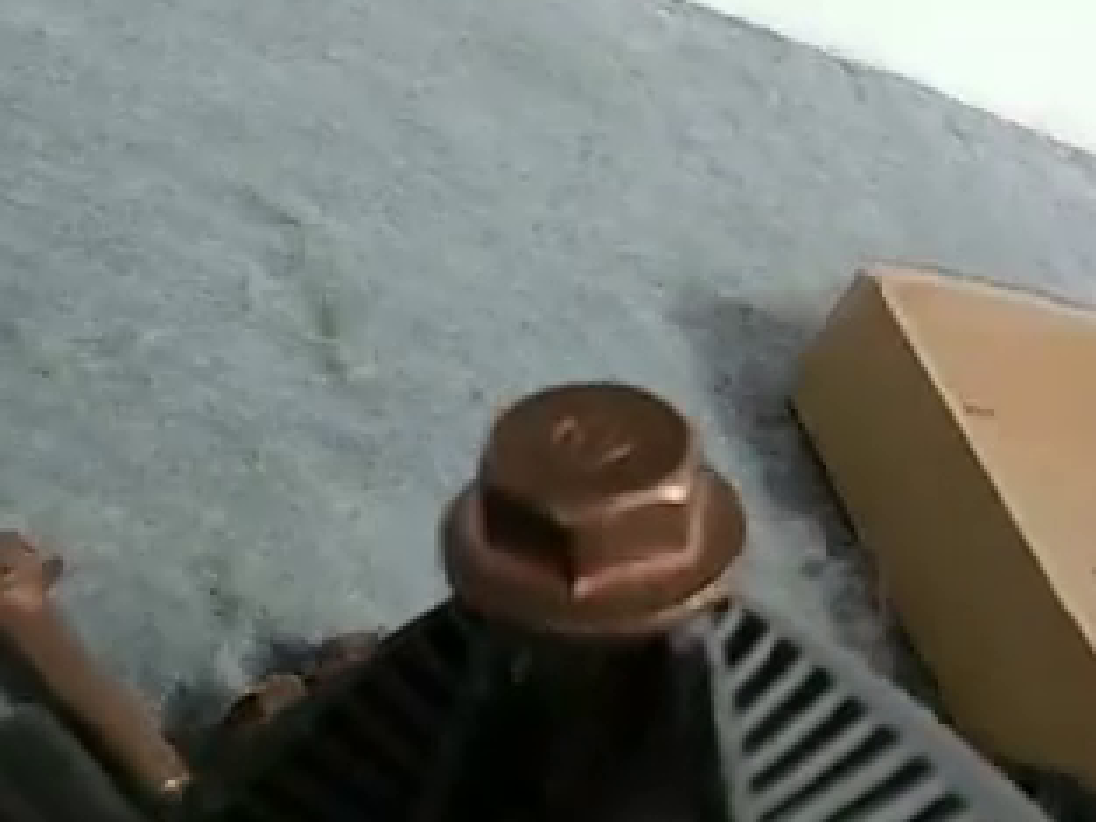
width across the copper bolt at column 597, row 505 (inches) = 0.8
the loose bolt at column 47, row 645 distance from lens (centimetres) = 23.6
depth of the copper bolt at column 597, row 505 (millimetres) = 112
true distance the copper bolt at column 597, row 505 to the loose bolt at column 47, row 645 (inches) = 6.0
